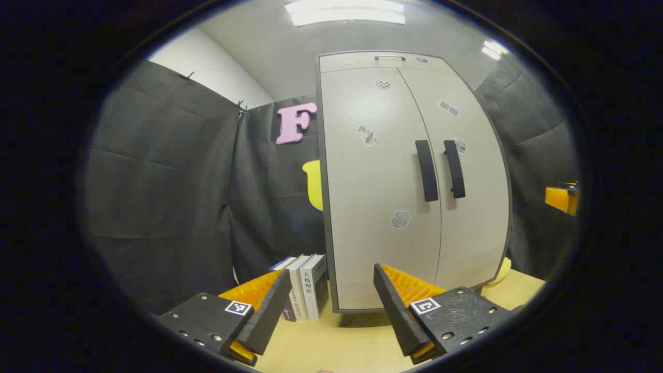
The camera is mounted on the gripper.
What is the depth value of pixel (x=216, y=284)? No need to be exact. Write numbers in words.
Sixty-one centimetres

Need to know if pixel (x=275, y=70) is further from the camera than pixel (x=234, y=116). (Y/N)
Y

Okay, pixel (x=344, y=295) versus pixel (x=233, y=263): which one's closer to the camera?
Pixel (x=344, y=295)

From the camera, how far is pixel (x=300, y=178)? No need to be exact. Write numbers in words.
Ninety-one centimetres

